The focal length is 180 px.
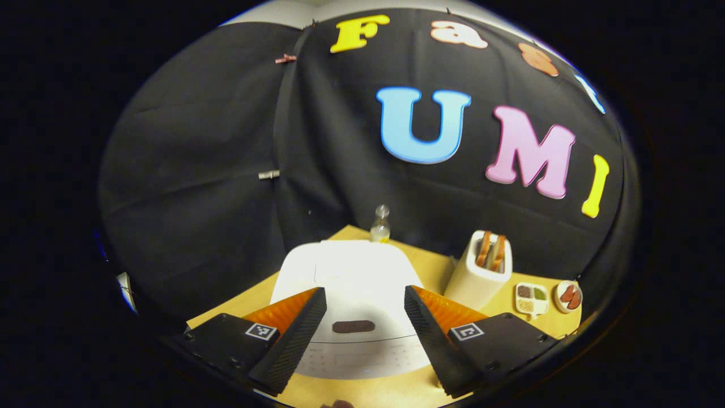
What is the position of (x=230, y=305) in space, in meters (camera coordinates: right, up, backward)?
(-0.363, -0.302, -0.320)

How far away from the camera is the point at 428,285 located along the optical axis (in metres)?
0.47

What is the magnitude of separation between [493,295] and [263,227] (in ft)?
3.16

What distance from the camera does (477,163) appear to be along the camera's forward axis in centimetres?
49.3

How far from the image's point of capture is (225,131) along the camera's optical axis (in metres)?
0.52

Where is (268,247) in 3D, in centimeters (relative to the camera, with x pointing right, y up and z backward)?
(-51.2, -23.8, -85.0)

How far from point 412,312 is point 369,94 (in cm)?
73.1

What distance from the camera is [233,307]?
31.7cm

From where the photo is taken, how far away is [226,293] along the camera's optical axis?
63.9 cm

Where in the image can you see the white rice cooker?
(350, 272)

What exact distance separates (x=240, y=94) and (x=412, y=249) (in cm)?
103.8

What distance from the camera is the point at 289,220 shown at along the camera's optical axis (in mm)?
875

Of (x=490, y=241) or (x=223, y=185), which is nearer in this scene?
(x=490, y=241)

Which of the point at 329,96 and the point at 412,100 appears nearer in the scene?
the point at 412,100

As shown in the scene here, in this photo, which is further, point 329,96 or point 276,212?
point 276,212

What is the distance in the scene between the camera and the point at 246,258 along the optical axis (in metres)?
0.74

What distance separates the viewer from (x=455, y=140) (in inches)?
19.65

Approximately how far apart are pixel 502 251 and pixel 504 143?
0.39 metres
